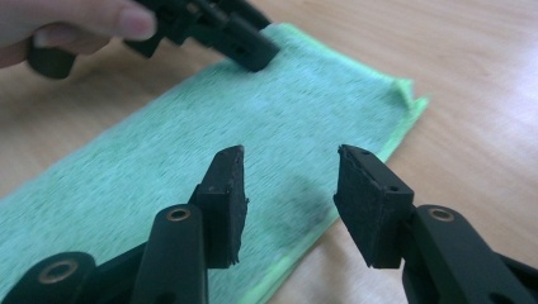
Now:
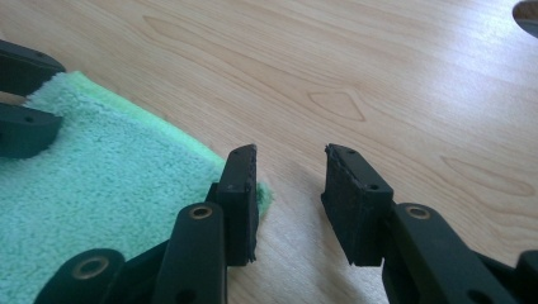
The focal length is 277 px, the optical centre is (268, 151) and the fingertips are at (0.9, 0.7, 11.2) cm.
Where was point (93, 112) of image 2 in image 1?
[295, 46]
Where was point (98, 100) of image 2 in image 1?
[299, 40]
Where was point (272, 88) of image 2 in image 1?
[412, 51]
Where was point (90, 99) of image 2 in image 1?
[294, 38]
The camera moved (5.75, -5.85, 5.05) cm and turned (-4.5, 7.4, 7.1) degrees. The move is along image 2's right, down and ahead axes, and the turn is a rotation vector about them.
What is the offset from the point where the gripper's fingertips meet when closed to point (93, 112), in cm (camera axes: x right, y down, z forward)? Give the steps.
Same point in image 1: (295, 46)
Lens distortion: small
Without the rotation = (295, 46) rotated by (4.5, -7.4, -7.1) degrees = (245, 20)
Shift in x = 245 - 93 = 152 px
Pixels from centre = 245 - 268 = -23 px
Depth = (focal length * move right - pixels from centre * move ahead) / shift = (277 * 5.75 - (-23) * 5.05) / 152 = (1592.75 - (-116.15)) / 152 = 1708.9 / 152 = 11.2 cm
Right of the camera = (x - centre x) * depth / focal length = (93 - 268) * 11.2 / 277 = -7.1 cm
Down from the camera = (y - centre y) * depth / focal length = (112 - 151) * 11.2 / 277 = -1.6 cm
Offset = (right, down, depth) - fingertips = (-7.1, -1.6, 11.2) - (0.9, 0.7, 11.2) = (-8.0, -2.3, 0.0) cm
If I closed now, would that point be between the fingertips? no
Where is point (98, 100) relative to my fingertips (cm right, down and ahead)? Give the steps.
Same point in image 1: (299, 40)
Lens distortion: small
Without the rotation = (299, 40) rotated by (4.5, -7.4, -7.1) degrees = (248, 13)
Shift in x = 248 - 98 = 150 px
Pixels from centre = 248 - 268 = -20 px
Depth = (focal length * move right - pixels from centre * move ahead) / shift = (277 * 5.75 - (-20) * 5.05) / 150 = (1592.75 - (-101)) / 150 = 1693.75 / 150 = 11.3 cm
Right of the camera = (x - centre x) * depth / focal length = (98 - 268) * 11.3 / 277 = -6.9 cm
Down from the camera = (y - centre y) * depth / focal length = (100 - 151) * 11.3 / 277 = -2.1 cm
Offset = (right, down, depth) - fingertips = (-6.9, -2.1, 11.3) - (0.9, 0.7, 11.2) = (-7.8, -2.8, 0.1) cm
If I closed now, would that point be between the fingertips? no
